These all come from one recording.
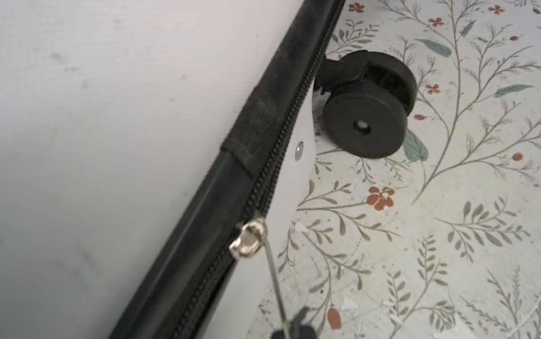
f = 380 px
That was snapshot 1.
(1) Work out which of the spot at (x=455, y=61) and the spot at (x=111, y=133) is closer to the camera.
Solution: the spot at (x=111, y=133)
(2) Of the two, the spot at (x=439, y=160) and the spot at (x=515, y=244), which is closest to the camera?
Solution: the spot at (x=515, y=244)
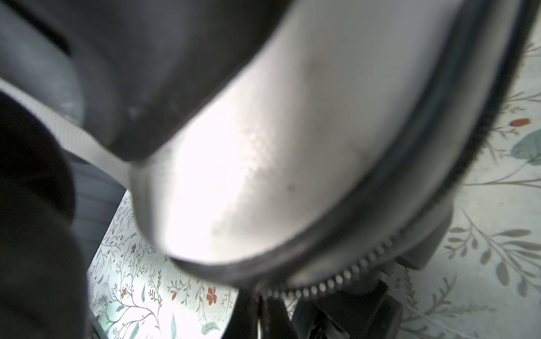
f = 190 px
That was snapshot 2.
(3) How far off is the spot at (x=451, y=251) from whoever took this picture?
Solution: 11.9 centimeters
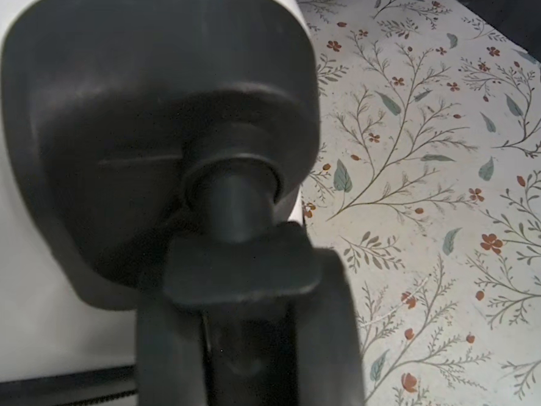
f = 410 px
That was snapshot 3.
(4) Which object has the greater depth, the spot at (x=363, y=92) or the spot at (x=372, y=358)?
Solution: the spot at (x=363, y=92)
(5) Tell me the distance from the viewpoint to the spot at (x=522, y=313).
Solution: 33.1 centimeters
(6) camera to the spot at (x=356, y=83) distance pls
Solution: 43.6 centimeters
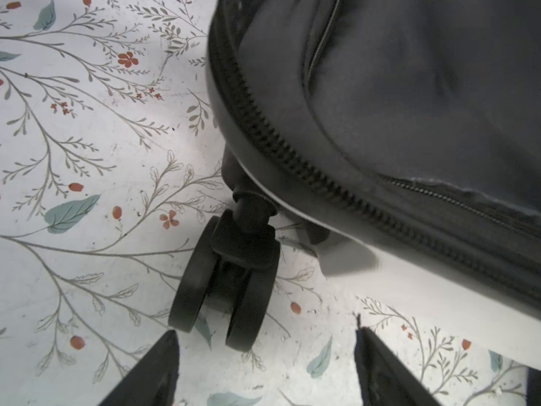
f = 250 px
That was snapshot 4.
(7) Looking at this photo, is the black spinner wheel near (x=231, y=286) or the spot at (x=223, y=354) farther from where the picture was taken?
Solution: the spot at (x=223, y=354)
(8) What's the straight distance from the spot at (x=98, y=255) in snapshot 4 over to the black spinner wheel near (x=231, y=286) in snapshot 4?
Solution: 9.1 centimeters
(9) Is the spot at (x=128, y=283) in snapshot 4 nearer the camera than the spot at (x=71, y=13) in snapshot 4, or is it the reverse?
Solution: the spot at (x=128, y=283) in snapshot 4
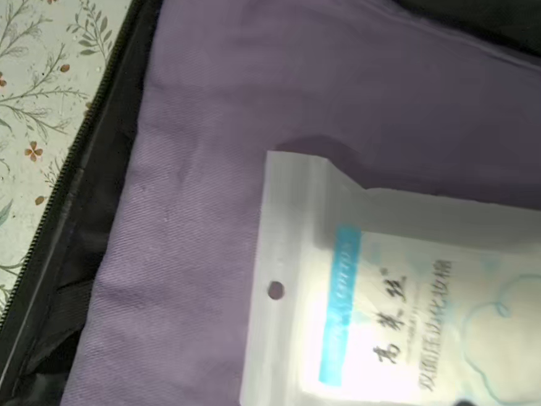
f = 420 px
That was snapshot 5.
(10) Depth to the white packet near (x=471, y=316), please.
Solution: 16.5 centimeters
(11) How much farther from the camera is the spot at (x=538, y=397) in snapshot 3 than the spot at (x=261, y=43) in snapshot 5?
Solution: 10.6 centimeters
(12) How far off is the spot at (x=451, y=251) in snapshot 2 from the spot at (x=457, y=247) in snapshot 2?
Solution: 0.4 centimeters
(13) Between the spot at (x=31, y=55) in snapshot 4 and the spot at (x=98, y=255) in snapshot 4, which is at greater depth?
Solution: the spot at (x=31, y=55) in snapshot 4
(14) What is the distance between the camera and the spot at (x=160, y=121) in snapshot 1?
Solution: 8.7 centimeters
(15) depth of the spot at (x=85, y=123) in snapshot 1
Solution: 7.1 centimeters
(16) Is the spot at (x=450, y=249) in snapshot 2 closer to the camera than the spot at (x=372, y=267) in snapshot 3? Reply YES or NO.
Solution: YES
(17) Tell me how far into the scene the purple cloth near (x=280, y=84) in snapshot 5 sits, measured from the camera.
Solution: 19.6 centimeters
